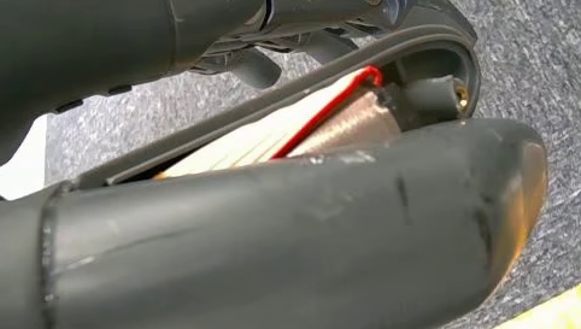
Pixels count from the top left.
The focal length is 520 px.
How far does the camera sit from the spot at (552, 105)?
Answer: Approximately 23.1 inches
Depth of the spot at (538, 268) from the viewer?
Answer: Approximately 21.6 inches
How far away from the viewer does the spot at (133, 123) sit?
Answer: Approximately 50.7 inches
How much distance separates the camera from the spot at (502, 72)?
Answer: Approximately 25.3 inches
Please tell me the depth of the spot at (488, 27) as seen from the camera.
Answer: Approximately 26.6 inches
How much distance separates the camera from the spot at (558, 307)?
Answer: Approximately 20.6 inches
